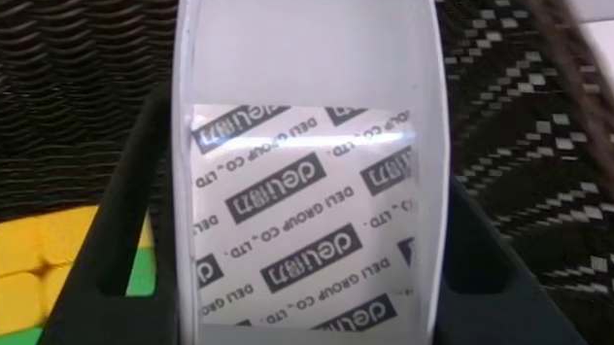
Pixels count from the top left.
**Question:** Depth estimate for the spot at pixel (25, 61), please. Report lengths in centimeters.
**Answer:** 23.1 centimeters

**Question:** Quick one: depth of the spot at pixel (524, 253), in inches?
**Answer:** 9.5 inches

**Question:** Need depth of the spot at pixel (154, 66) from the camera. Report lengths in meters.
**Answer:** 0.254 meters

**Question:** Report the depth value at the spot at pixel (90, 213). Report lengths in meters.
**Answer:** 0.208 meters

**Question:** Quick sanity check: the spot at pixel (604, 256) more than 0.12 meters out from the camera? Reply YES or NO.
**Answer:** YES

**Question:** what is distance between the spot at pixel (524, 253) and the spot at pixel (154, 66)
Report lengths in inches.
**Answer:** 6.3 inches

